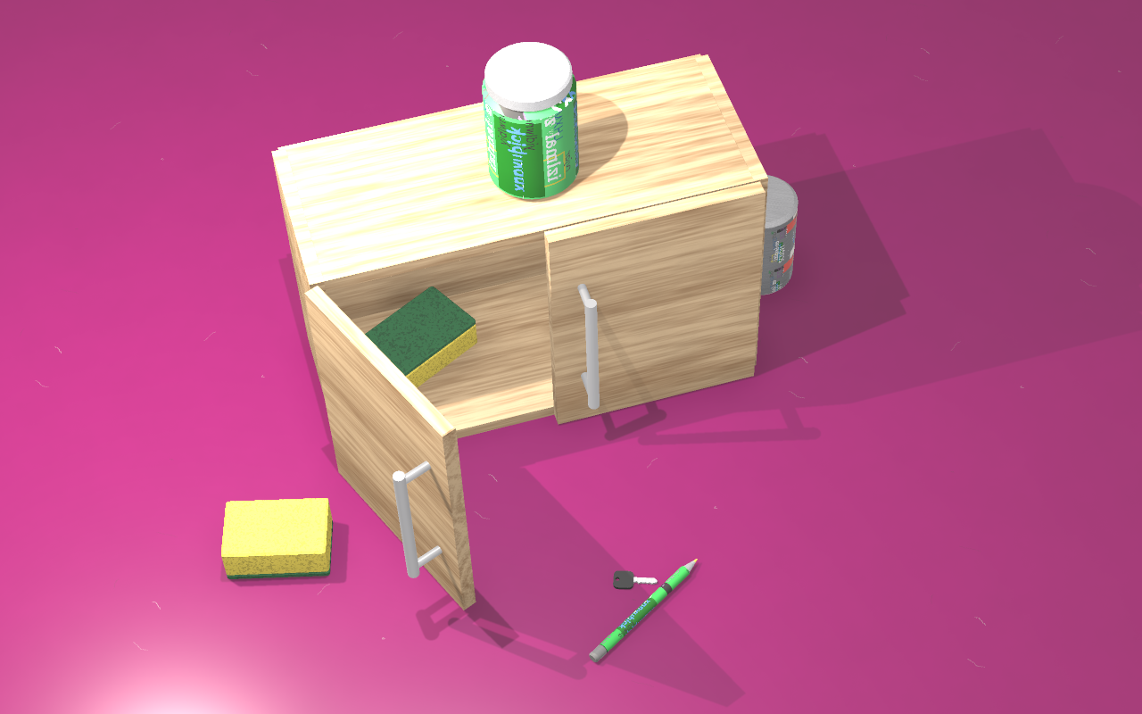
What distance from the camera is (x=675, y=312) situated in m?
1.995

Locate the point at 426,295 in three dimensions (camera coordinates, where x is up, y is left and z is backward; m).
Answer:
(0.062, 0.146, -2.124)

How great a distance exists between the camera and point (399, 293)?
7.039 feet

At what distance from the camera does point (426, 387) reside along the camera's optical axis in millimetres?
2096

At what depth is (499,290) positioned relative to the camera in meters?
2.174

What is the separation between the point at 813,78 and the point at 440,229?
0.664 meters

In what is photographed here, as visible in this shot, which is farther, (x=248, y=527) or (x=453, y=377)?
(x=453, y=377)

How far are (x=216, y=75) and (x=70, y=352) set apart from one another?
0.420 metres

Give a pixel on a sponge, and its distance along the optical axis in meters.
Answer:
[425,336], 2.091 meters

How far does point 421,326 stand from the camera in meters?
2.099

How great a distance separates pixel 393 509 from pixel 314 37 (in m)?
0.720

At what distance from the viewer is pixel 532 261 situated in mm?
2168

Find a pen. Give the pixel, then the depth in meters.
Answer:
(641, 612), 1.927 meters

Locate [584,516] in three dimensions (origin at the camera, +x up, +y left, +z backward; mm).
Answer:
(-152, -13, -2008)

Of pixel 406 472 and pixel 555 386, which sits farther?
pixel 555 386

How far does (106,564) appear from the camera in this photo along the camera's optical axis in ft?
6.524

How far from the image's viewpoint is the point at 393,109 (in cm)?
236.6

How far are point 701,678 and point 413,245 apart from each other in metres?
0.466

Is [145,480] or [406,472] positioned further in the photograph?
[145,480]
